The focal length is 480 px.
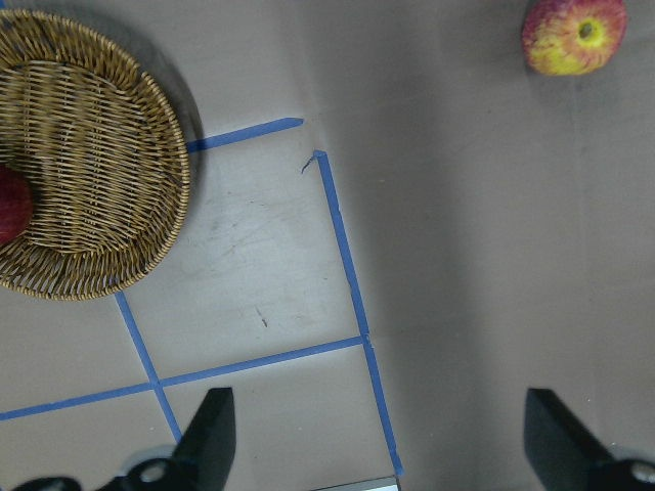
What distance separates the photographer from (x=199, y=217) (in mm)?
469

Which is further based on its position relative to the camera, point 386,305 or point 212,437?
point 386,305

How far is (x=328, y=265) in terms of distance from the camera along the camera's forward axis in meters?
0.488

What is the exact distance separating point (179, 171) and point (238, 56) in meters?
0.114

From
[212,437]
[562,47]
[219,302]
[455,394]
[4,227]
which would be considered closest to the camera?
[212,437]

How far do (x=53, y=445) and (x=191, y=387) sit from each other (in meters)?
0.190

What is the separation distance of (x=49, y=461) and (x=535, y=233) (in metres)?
0.613

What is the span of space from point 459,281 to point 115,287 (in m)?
0.338

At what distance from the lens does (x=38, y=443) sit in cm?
55.9

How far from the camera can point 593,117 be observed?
0.444m

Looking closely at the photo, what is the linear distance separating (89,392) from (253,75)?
0.392 metres

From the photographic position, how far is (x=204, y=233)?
1.560 feet

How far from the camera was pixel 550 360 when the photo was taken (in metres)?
0.530

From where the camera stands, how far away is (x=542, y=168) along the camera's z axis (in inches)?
18.05

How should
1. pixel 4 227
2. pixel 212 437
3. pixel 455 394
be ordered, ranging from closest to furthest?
pixel 212 437 → pixel 4 227 → pixel 455 394

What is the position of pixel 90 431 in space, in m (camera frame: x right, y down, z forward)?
(-0.285, 0.216, 0.553)

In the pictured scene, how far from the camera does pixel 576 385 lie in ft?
1.773

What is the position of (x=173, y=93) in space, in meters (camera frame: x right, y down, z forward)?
(-0.147, -0.137, 0.431)

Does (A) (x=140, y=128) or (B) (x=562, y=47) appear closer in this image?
(B) (x=562, y=47)

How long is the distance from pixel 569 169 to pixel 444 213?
0.125m

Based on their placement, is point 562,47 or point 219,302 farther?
point 219,302

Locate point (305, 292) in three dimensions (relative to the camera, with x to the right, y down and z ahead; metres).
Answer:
(-0.032, 0.049, 0.498)

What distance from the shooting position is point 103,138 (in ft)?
1.438
